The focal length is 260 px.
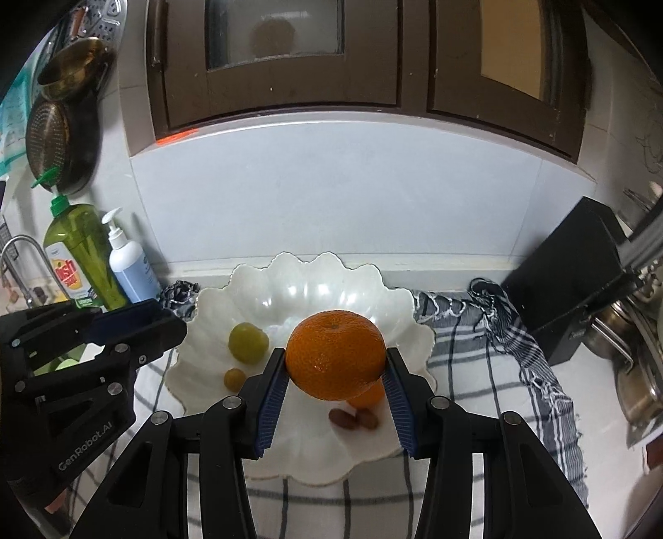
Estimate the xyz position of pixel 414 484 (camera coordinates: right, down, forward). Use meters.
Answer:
(0.079, 0.197, 0.188)

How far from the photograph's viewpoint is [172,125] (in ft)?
0.87

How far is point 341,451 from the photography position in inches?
7.80

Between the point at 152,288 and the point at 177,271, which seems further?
the point at 177,271

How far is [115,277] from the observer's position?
28.2 cm

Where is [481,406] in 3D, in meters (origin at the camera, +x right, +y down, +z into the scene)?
(0.176, 0.146, 0.245)

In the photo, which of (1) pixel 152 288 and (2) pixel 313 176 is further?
(1) pixel 152 288

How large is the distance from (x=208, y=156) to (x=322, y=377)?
290mm

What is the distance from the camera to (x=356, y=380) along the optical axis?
0.326ft

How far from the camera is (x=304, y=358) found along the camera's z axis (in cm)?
10.4

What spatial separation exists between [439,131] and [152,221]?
41.3 centimetres

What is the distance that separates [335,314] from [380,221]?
9.52 inches

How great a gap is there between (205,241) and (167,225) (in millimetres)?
68

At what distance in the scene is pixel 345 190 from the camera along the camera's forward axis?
0.30m

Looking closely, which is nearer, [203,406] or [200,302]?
[203,406]

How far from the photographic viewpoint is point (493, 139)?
0.835 ft

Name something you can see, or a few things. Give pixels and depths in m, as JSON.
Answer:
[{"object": "small yellow grape", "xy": [234, 377], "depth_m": 0.253}, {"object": "white scalloped bowl", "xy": [314, 285], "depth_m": 0.346}, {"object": "striped cloth", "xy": [496, 353], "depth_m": 0.300}]

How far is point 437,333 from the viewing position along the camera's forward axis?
0.33 m
